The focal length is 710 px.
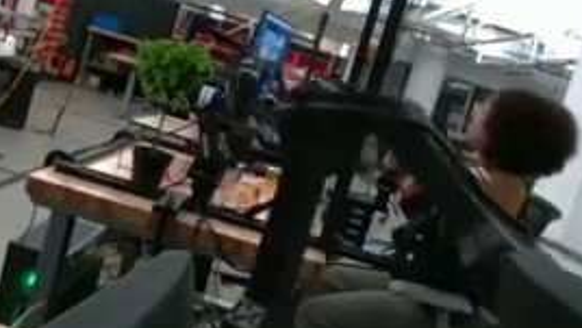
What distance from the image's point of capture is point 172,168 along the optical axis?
6.663 ft

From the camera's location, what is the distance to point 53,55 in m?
5.45

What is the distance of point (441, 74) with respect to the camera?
17.511 ft

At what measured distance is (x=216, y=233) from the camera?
1780 mm

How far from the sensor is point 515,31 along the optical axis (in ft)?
17.18

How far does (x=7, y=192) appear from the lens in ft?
14.82

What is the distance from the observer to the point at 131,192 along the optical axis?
6.240 ft

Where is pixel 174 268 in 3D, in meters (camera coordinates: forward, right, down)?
(0.095, -0.016, 0.014)

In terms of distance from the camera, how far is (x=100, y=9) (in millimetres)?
5426

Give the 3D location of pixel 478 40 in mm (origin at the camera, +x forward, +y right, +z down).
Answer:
(5280, 1415, -930)

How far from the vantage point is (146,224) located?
5.826ft

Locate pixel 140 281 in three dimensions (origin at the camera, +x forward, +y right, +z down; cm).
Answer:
(9.0, -1.9, 1.5)
